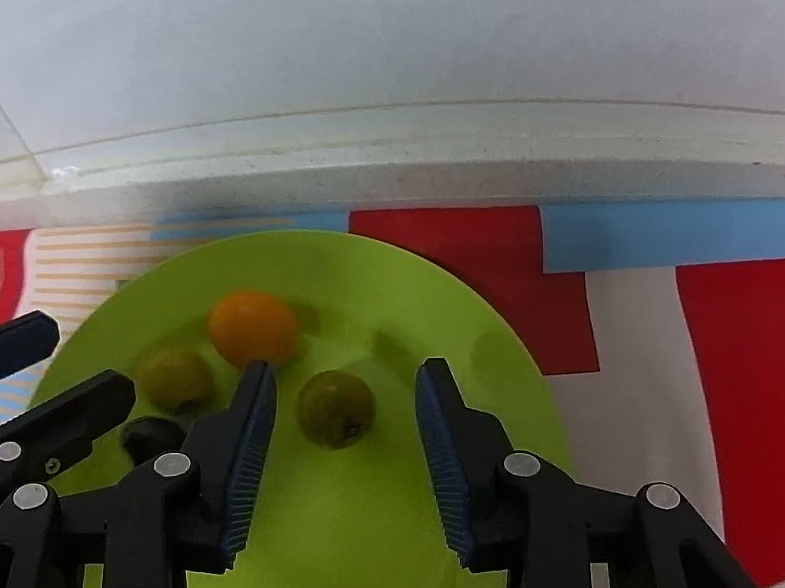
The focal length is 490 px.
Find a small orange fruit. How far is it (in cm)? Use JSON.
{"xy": [252, 324], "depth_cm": 17.9}
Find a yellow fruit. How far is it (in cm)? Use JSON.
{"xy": [335, 402], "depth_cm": 15.5}
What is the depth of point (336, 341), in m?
0.193
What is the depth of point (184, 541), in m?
0.062
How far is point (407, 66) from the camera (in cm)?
18.6
